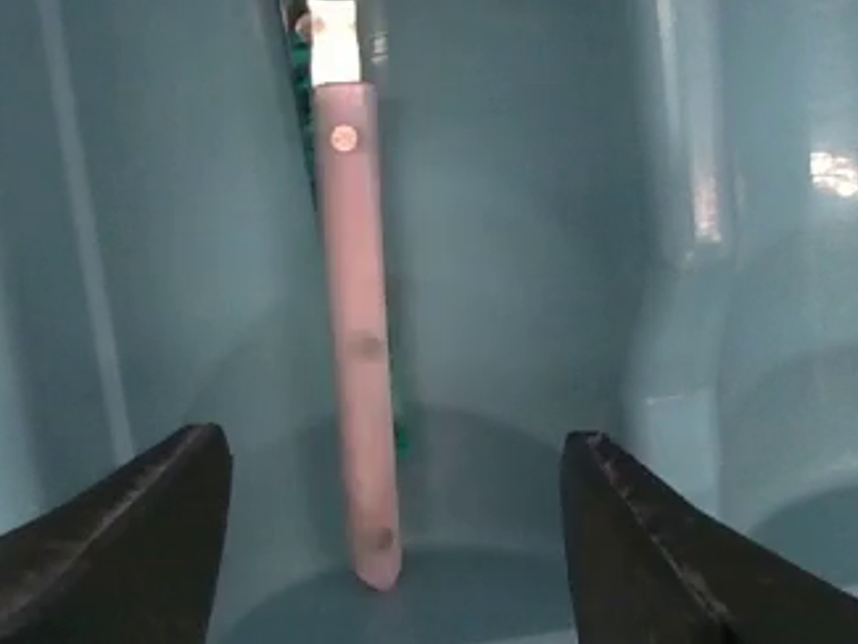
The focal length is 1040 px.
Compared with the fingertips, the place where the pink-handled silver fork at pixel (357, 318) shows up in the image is higher.
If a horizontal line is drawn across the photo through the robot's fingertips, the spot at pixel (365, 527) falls below it.
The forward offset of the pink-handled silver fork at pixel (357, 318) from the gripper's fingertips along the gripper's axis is 0.068 m.
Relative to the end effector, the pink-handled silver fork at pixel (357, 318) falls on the left.
